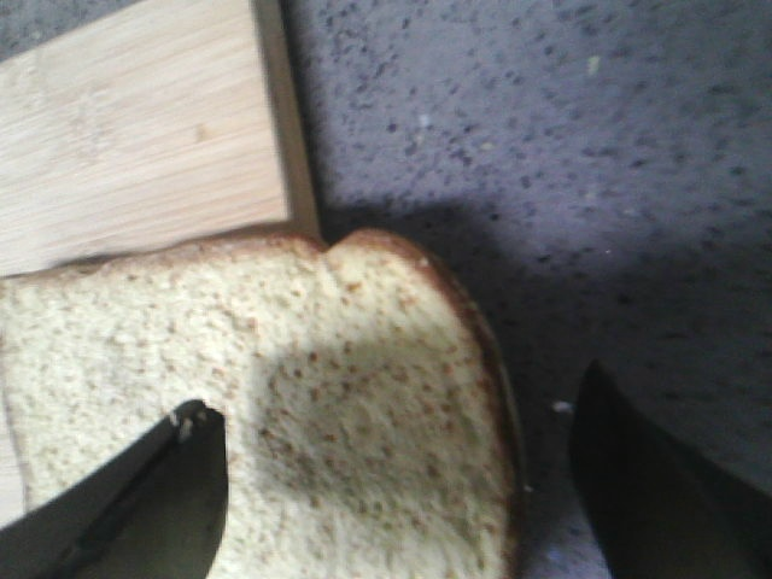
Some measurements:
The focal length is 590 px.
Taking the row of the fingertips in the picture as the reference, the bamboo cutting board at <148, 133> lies above it.
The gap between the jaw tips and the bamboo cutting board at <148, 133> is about 0.12 m.
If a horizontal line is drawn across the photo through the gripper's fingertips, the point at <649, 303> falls above it.
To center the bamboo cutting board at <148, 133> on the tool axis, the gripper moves 0.07 m to the left and 0.05 m up.
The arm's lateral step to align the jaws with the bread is 0.01 m to the left.
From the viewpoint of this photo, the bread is 0.13 m away.
